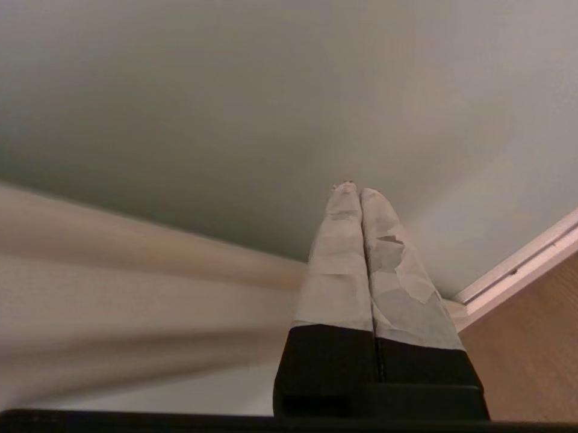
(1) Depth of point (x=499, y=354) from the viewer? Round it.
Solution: 69 centimetres
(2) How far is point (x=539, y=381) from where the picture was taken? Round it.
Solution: 65 centimetres
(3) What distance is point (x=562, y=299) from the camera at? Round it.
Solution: 68 centimetres
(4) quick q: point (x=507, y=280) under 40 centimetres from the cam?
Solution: no
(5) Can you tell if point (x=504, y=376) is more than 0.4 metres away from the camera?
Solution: yes
